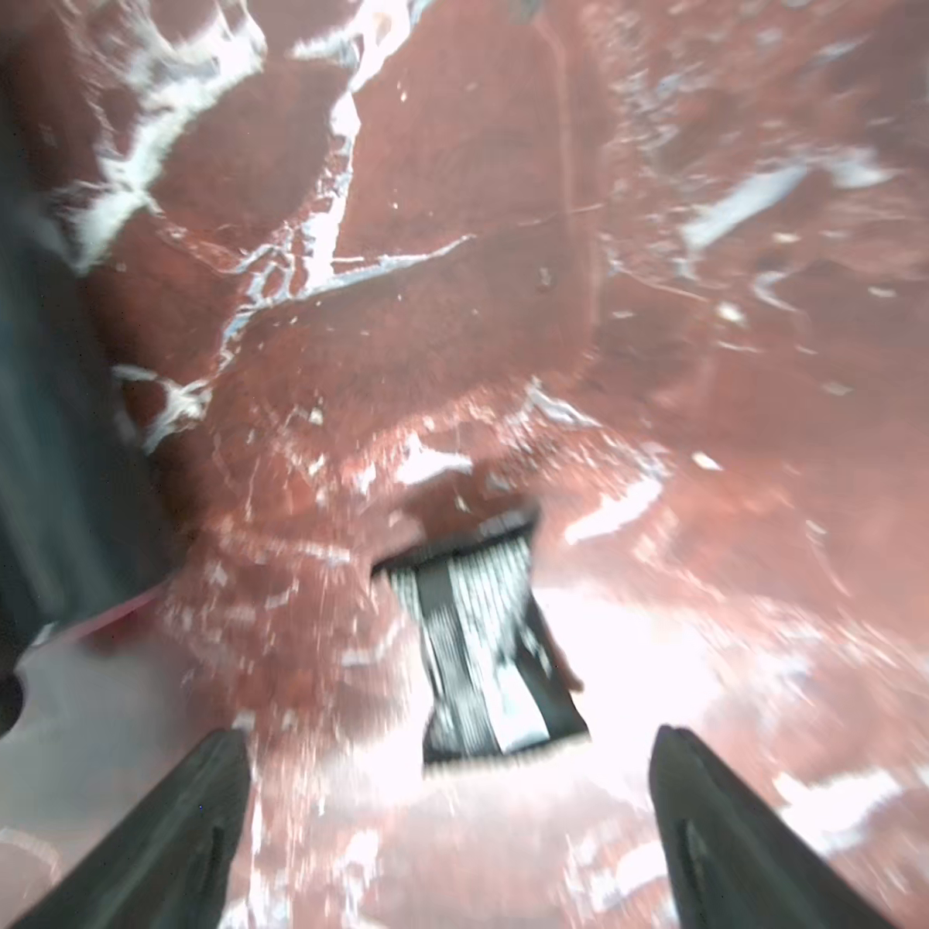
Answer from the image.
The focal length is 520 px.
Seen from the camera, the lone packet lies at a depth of 15 cm.
